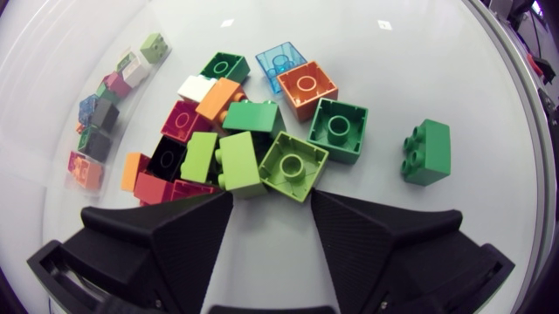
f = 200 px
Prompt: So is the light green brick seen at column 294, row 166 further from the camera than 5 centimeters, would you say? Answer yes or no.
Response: yes

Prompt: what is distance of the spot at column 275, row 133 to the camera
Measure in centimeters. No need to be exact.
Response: 12 centimeters

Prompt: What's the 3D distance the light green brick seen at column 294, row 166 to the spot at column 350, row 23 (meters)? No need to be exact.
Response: 0.17 meters

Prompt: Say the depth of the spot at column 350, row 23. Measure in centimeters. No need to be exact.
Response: 17 centimeters

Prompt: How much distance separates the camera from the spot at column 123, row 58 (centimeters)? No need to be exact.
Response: 16 centimeters

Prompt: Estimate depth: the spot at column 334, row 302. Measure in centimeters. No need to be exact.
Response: 9 centimeters

